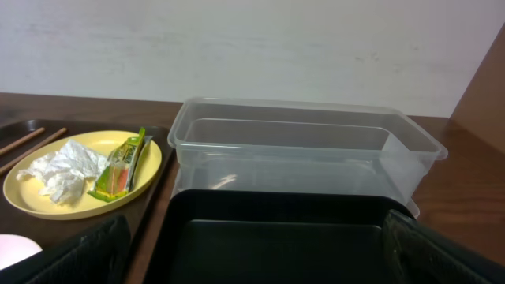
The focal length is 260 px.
- fingertip plane to the snack wrapper @ (120, 169): 22.5 cm
- sideways move to the plate @ (20, 189): Left 28.5 cm
- the snack wrapper @ (120, 169) sideways distance from gripper: Left 17.7 cm
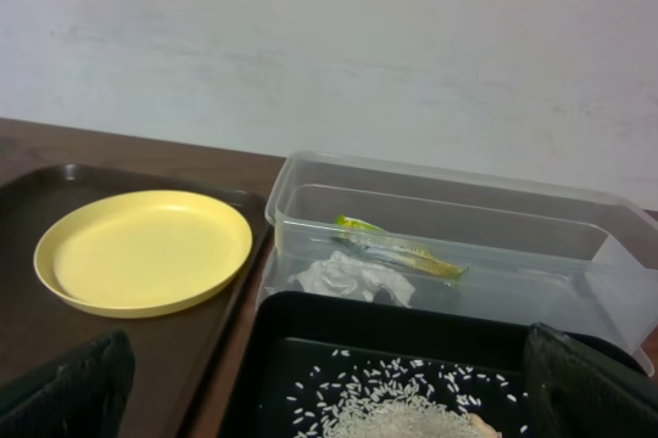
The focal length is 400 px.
- fingertip plane to the black tray @ (286, 329): 17.2 cm
- sideways move to the black tray @ (286, 329): Left 2.6 cm
